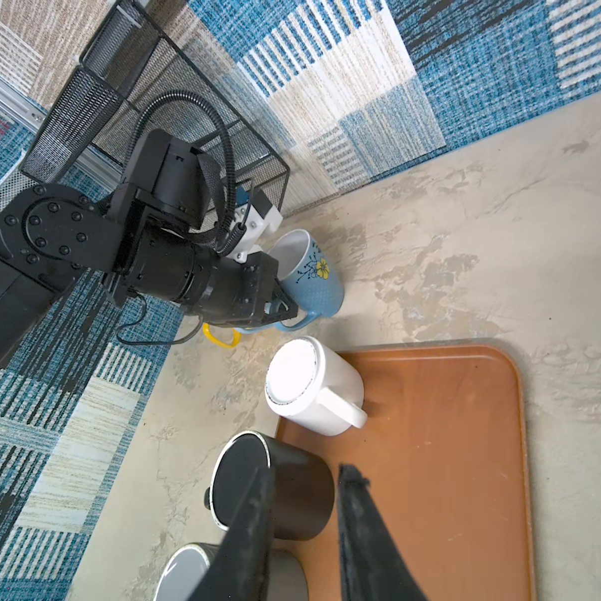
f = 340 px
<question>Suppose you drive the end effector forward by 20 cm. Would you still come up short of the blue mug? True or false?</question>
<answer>True.</answer>
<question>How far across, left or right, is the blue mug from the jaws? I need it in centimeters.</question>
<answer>right by 1.2</answer>
